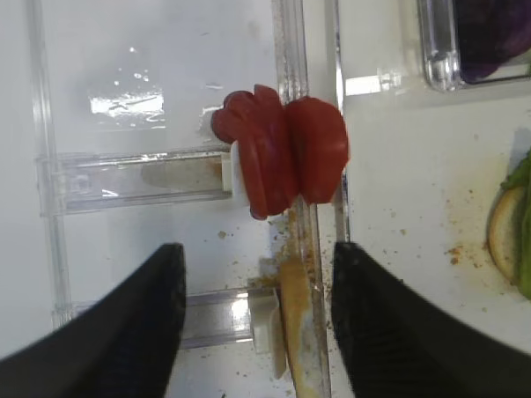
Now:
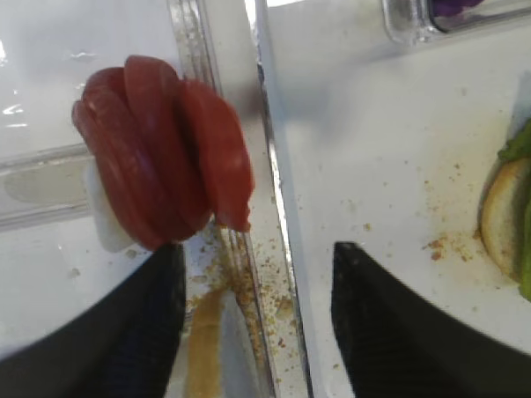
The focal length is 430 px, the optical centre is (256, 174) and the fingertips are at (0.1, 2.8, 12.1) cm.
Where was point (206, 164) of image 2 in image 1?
[313, 152]
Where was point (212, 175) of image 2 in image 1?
[317, 159]
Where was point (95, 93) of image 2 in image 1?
[239, 101]
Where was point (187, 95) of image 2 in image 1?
[297, 108]
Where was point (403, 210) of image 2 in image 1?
[430, 221]
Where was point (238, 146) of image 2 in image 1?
[342, 134]
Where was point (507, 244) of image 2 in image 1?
[509, 252]
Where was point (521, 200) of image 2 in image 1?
[518, 218]
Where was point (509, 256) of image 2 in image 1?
[511, 262]
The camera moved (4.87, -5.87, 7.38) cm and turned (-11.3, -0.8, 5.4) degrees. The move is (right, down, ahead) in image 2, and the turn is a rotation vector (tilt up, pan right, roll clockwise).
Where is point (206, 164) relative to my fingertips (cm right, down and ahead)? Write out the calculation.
Same point in image 1: (313, 152)
Lens distortion: small
Without the rotation = (313, 152) rotated by (11.3, 0.8, -5.4) degrees = (315, 59)
Disparity in x = 315 − 206 = 109 px
Pixels from centre = 315 − 256 = 59 px
Depth = (focal length × move right − pixels from centre × move ahead) ÷ disparity = (430 × 4.87 − 59 × 7.38) ÷ 109 = (2094.1 − 435.42) ÷ 109 = 1658.68 ÷ 109 = 15.2 cm
Right of the camera = (x − centre x) × depth ÷ focal length = (206 − 256) × 15.2 ÷ 430 = -1.8 cm
Down from the camera = (y − centre y) × depth ÷ focal length = (164 − 174) × 15.2 ÷ 430 = -0.4 cm
From the fingertips = (right, down, depth) − fingertips = (-1.8, -0.4, 15.2) − (0.1, 2.8, 12.1) = (-1.9, -3.2, 3.1) cm
Between the fingers? no
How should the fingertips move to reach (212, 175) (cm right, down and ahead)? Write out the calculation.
Same point in image 1: (317, 159)
Lens distortion: small
Without the rotation = (317, 159) rotated by (11.3, 0.8, -5.4) degrees = (319, 66)
Disparity in y = 66 − 175 = -109 px
Pixels from centre = 66 − 174 = -108 px
Depth = (focal length × move down − pixels from centre × move ahead) ÷ disparity = (430 × (-5.87) − (-108) × 7.38) ÷ (-109) = (-2524.1 − (-797.04)) ÷ (-109) = -1727.06 ÷ (-109) = 15.8 cm
Right of the camera = (x − centre x) × depth ÷ focal length = (212 − 256) × 15.8 ÷ 430 = -1.6 cm
Down from the camera = (y − centre y) × depth ÷ focal length = (175 − 174) × 15.8 ÷ 430 = 0.0 cm
From the fingertips = (right, down, depth) − fingertips = (-1.6, 0.0, 15.8) − (0.1, 2.8, 12.1) = (-1.7, -2.8, 3.7) cm
Between the fingers? no
